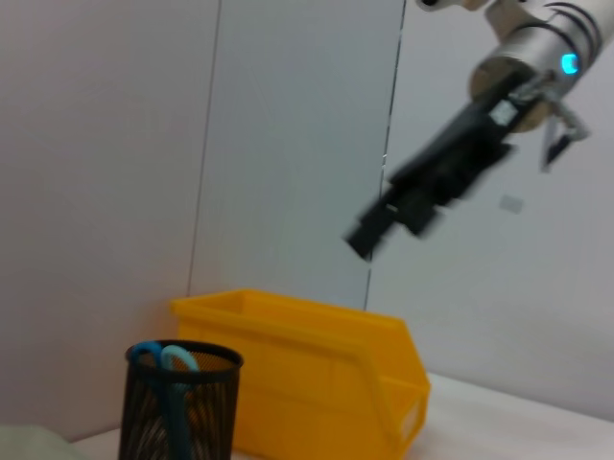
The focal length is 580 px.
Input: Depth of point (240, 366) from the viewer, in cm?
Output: Point (240, 366) sits about 40.9 centimeters away.
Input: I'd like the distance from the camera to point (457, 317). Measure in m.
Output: I'd estimate 0.861 meters.
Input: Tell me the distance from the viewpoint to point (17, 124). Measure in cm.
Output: The camera is 42.1 centimeters from point (17, 124).
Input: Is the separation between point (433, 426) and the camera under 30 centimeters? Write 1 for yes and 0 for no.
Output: 0
